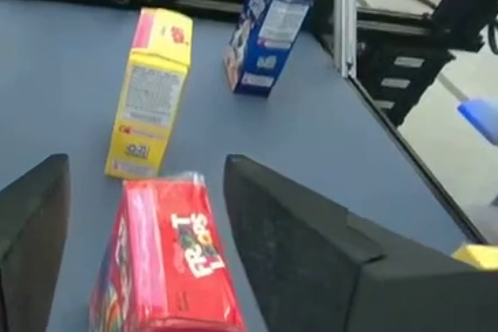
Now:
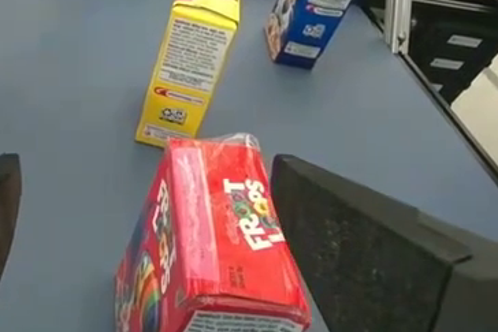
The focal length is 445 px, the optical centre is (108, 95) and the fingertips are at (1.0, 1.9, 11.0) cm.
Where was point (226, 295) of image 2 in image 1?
[173, 318]
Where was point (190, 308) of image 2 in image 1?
[144, 331]
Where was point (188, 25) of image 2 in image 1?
[144, 70]
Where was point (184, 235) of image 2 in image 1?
[137, 268]
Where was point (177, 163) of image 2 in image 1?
[132, 203]
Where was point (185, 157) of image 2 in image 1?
[138, 197]
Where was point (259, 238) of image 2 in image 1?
[201, 266]
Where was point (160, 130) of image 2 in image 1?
[127, 164]
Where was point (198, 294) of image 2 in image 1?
[150, 319]
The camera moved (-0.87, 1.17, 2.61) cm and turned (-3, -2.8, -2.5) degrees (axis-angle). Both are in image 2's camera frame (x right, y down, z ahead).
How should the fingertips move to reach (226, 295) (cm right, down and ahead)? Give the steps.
Same point in image 1: (173, 318)
Lens distortion: small
With the camera's turn undone = (173, 318) rotated by (3, 2.8, 2.5) degrees = (184, 294)
Shift in x = 184 - 226 = -42 px
Pixels from centre = 184 - 108 = 76 px
Depth = (focal length × move right - pixels from centre × move ahead) / shift = (445 × (-0.87) - 76 × 2.61) / (-42) = (-387.15 - 198.36) / (-42) = -585.51 / (-42) = 13.9 cm
Right of the camera = (x - centre x) × depth / focal length = (226 - 108) × 13.9 / 445 = 3.7 cm
Down from the camera = (y - centre y) × depth / focal length = (295 - 95) × 13.9 / 445 = 6.2 cm
From the fingertips = (right, down, depth) - fingertips = (3.7, 6.2, 13.9) - (1.0, 1.9, 11.0) = (2.7, 4.3, 2.9) cm
Would closing now pinch that exact spot? no
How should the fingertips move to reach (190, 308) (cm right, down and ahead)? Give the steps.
Same point in image 1: (144, 331)
Lens distortion: small
With the camera's turn undone = (144, 331) rotated by (3, 2.8, 2.5) degrees = (155, 305)
Shift in x = 155 - 190 = -35 px
Pixels from centre = 155 - 108 = 47 px
Depth = (focal length × move right - pixels from centre × move ahead) / shift = (445 × (-0.87) - 47 × 2.61) / (-35) = (-387.15 - 122.67) / (-35) = -509.82 / (-35) = 14.6 cm
Right of the camera = (x - centre x) × depth / focal length = (190 - 108) × 14.6 / 445 = 2.7 cm
Down from the camera = (y - centre y) × depth / focal length = (308 - 95) × 14.6 / 445 = 7.0 cm
From the fingertips = (right, down, depth) - fingertips = (2.7, 7.0, 14.6) - (1.0, 1.9, 11.0) = (1.7, 5.1, 3.6) cm
Would closing now pinch that exact spot? no
